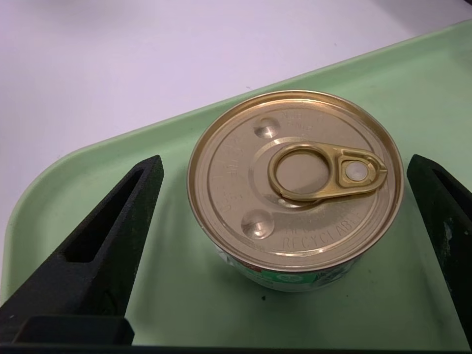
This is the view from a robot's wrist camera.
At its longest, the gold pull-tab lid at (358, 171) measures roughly 36 millimetres.
